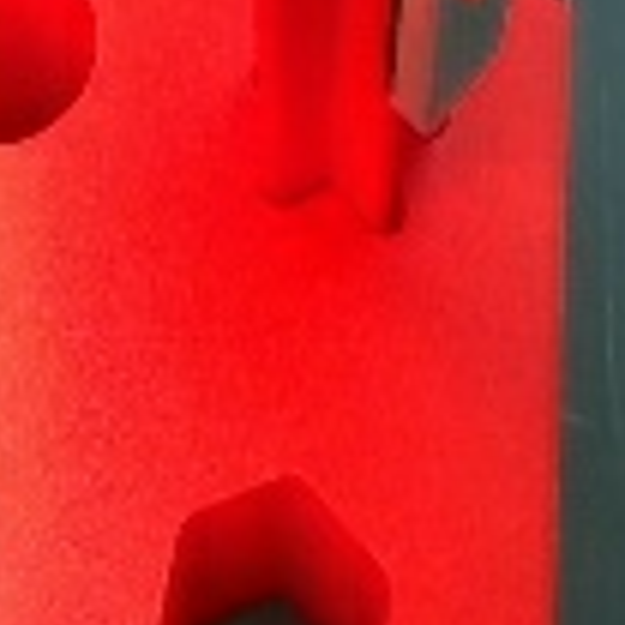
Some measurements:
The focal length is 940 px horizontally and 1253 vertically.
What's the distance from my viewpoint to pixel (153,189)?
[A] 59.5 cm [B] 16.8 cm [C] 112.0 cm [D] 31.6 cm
[B] 16.8 cm
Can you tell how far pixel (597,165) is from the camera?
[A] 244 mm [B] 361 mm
[A] 244 mm
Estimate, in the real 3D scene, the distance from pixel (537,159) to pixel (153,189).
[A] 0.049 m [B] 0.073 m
[B] 0.073 m
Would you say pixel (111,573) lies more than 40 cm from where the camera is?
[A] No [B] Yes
[A] No
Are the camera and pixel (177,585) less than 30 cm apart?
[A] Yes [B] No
[A] Yes
